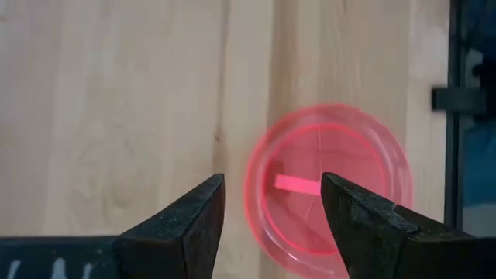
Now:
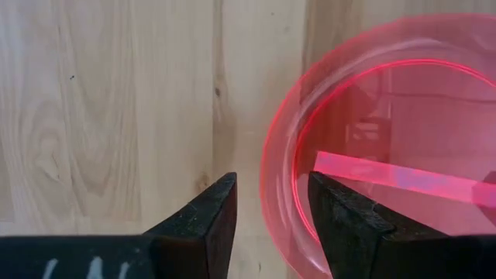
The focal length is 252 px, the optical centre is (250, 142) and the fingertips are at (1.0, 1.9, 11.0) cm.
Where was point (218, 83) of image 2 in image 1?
[218, 133]
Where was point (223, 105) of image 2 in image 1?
[221, 147]
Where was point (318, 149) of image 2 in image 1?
[277, 173]
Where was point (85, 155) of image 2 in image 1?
[117, 180]
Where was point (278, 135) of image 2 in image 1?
[254, 165]
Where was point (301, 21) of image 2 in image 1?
[267, 99]
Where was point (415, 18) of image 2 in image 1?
[323, 104]
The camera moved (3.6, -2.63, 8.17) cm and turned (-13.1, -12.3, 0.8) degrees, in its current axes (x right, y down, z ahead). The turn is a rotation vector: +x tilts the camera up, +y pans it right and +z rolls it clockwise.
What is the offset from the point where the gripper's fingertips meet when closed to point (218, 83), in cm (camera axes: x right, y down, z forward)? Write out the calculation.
In image 1: (218, 133)
Lens distortion: small
Without the rotation = (218, 133) rotated by (13.1, 12.3, -0.8) degrees = (272, 74)
Shift in x = 272 - 218 = 54 px
Pixels from centre = 272 - 250 = 22 px
Depth = (focal length · move right - pixels from centre · move ahead) / shift = (252 · 3.6 - 22 · 8.17) / 54 = (907.2 - 179.74) / 54 = 727.46 / 54 = 13.5 cm
Right of the camera = (x - centre x) · depth / focal length = (218 - 250) · 13.5 / 252 = -1.7 cm
Down from the camera = (y - centre y) · depth / focal length = (83 - 142) · 13.5 / 252 = -3.2 cm
Offset = (right, down, depth) - fingertips = (-1.7, -3.2, 13.5) - (1.0, 1.9, 11.0) = (-2.7, -5.1, 2.5) cm
Would closing now pinch that exact spot? no
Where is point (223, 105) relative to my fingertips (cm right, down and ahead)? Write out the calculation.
In image 1: (221, 147)
Lens distortion: small
Without the rotation = (221, 147) rotated by (13.1, 12.3, -0.8) degrees = (275, 88)
Shift in x = 275 - 223 = 52 px
Pixels from centre = 275 - 250 = 25 px
Depth = (focal length · move right - pixels from centre · move ahead) / shift = (252 · 3.6 - 25 · 8.17) / 52 = (907.2 - 204.25) / 52 = 702.95 / 52 = 13.5 cm
Right of the camera = (x - centre x) · depth / focal length = (223 - 250) · 13.5 / 252 = -1.4 cm
Down from the camera = (y - centre y) · depth / focal length = (105 - 142) · 13.5 / 252 = -2.0 cm
Offset = (right, down, depth) - fingertips = (-1.4, -2.0, 13.5) - (1.0, 1.9, 11.0) = (-2.4, -3.9, 2.5) cm
Would closing now pinch that exact spot? no
